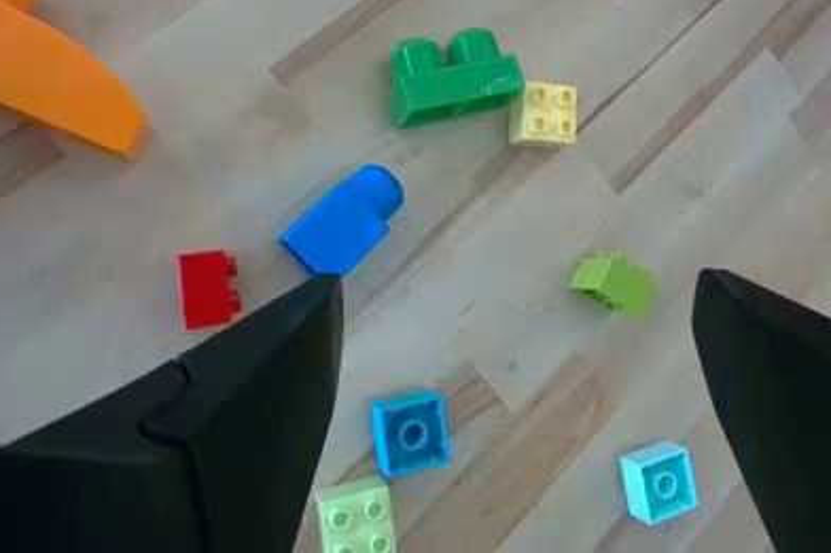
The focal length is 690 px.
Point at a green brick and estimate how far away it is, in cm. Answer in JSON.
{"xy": [611, 278], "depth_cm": 35.8}
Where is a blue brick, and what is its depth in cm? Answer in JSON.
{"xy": [412, 448], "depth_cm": 32.2}
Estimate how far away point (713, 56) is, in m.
0.434
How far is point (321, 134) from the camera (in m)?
0.346
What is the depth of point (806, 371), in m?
0.077
